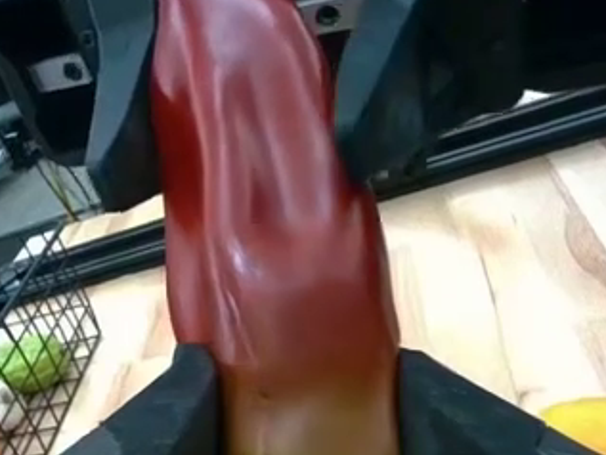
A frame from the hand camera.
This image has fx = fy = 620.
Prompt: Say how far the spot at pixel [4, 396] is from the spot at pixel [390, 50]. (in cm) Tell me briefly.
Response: I get 51.2 cm.

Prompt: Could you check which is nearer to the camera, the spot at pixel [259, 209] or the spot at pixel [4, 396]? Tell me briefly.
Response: The spot at pixel [259, 209] is closest.

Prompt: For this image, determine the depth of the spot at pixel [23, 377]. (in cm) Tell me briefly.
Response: 52.5 cm or so.

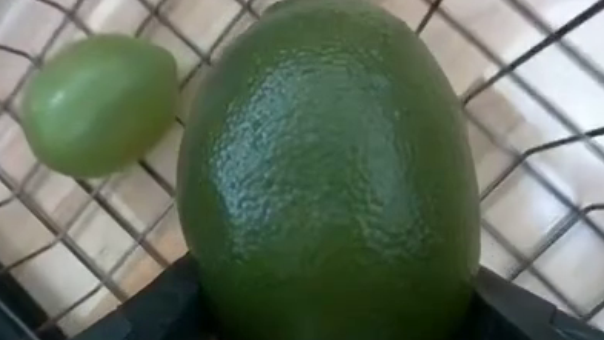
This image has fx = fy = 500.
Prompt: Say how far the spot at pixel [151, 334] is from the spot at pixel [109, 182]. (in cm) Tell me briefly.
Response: I get 15.7 cm.

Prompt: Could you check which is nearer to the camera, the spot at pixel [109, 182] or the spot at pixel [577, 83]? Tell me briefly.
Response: The spot at pixel [577, 83] is closest.

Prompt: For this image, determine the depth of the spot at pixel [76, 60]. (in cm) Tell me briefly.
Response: 16.2 cm or so.

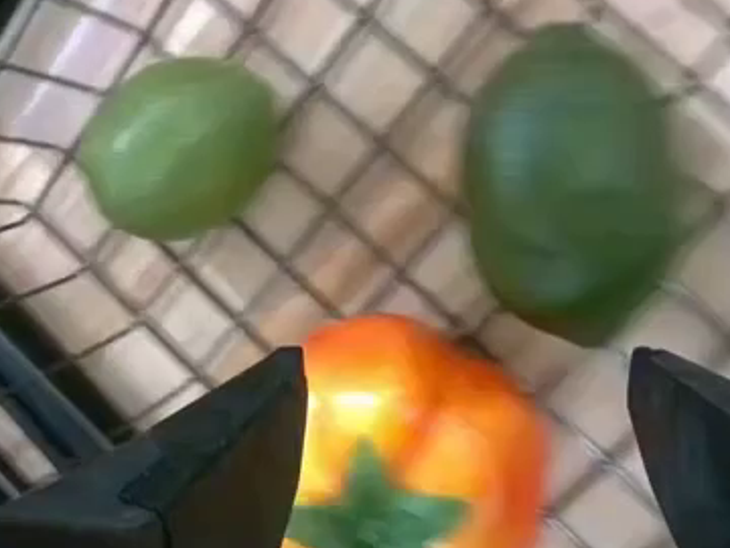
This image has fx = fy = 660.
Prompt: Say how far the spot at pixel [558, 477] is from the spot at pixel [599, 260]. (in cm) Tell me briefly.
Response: I get 8.5 cm.

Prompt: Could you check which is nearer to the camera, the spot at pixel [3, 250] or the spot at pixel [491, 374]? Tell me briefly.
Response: The spot at pixel [491, 374] is closest.

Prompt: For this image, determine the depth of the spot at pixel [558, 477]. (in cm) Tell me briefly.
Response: 19.5 cm or so.

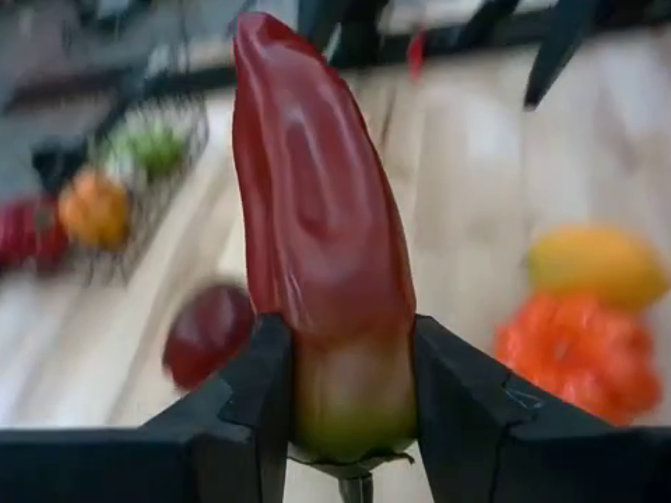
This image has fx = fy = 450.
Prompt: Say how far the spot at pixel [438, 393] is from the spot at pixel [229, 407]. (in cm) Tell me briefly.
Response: I get 4.1 cm.

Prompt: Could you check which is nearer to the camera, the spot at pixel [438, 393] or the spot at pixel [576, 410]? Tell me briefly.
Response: The spot at pixel [576, 410] is closest.

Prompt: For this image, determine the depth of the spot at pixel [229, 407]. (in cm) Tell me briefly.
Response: 6.3 cm or so.

